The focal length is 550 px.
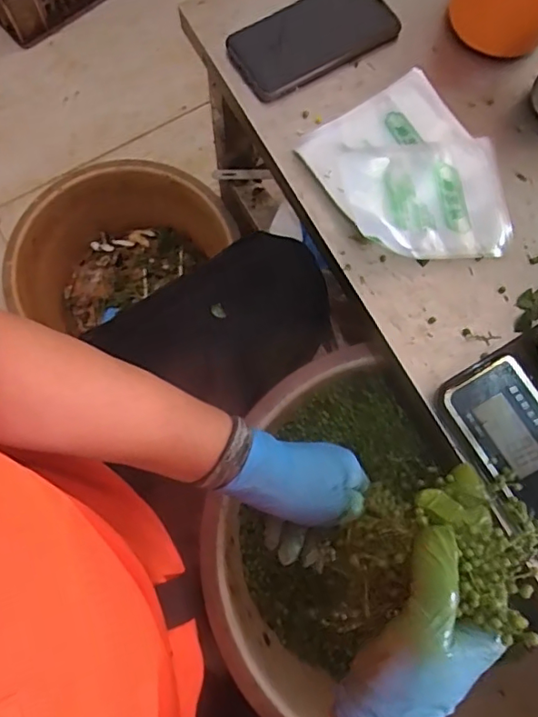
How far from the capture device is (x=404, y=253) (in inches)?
17.70

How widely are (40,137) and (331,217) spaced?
0.802 metres

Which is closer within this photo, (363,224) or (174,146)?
(363,224)

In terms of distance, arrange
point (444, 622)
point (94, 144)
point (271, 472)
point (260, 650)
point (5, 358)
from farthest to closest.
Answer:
point (94, 144)
point (260, 650)
point (271, 472)
point (5, 358)
point (444, 622)

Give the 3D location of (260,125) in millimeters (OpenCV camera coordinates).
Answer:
(-8, -210, 493)

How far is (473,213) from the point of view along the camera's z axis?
0.469 metres

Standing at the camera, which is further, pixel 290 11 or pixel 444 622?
pixel 290 11

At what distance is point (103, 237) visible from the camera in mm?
942

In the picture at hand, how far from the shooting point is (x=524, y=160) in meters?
0.494

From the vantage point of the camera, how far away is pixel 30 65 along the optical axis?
107.1cm

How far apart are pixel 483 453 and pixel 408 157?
0.257 metres

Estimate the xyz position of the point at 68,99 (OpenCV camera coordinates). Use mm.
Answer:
(-389, -503, 1058)

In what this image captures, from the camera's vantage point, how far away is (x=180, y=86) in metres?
1.067

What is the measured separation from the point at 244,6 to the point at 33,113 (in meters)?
0.705

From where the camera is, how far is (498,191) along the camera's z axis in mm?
480

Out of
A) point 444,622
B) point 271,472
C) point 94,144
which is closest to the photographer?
point 444,622

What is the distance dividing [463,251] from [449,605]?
0.948 ft

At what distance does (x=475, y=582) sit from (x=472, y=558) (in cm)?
1.2

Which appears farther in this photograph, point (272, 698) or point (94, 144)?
point (94, 144)

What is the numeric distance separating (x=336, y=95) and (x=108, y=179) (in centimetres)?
46.1

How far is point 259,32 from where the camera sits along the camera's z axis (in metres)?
0.511

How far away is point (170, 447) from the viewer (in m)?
0.353

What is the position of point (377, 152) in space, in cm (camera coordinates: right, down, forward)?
(9.3, -17.7, 46.9)
